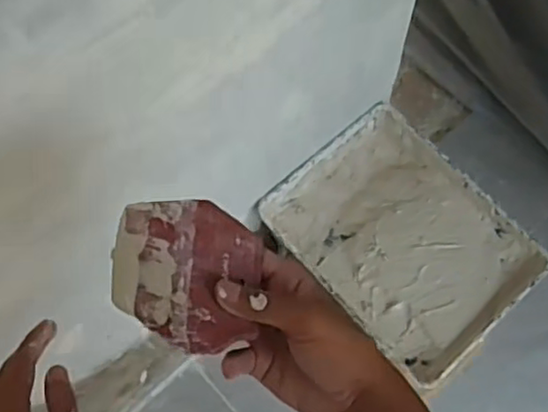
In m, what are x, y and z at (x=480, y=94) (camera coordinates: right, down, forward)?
(0.475, -0.257, 1.542)

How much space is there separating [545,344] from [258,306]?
1.121 meters

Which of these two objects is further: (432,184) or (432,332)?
(432,184)

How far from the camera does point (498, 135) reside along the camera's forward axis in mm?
1528

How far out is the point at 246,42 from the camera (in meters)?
0.632

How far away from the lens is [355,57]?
33.14 inches

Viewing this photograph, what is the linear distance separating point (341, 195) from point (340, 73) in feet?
0.862

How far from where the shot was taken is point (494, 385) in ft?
4.372

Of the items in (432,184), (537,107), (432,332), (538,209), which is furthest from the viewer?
(538,209)

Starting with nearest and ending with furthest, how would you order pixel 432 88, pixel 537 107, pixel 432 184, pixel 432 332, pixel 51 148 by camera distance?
pixel 51 148, pixel 432 332, pixel 432 184, pixel 537 107, pixel 432 88

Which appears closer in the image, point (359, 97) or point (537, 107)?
point (359, 97)

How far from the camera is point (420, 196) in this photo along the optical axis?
102.6 cm

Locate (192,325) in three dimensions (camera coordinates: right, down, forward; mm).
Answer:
(-48, 70, 393)

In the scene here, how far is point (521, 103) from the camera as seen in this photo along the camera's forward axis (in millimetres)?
1308

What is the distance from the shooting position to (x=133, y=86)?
21.74 inches

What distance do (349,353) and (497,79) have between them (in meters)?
1.053

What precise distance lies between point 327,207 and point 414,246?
0.505 feet

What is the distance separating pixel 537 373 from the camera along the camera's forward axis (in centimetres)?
134.3

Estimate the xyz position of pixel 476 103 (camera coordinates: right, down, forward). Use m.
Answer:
(0.470, -0.236, 1.552)

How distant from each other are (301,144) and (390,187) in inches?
7.37

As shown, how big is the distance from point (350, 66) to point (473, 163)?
813 millimetres

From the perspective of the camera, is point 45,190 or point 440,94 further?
point 440,94

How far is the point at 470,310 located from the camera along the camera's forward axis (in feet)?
3.044
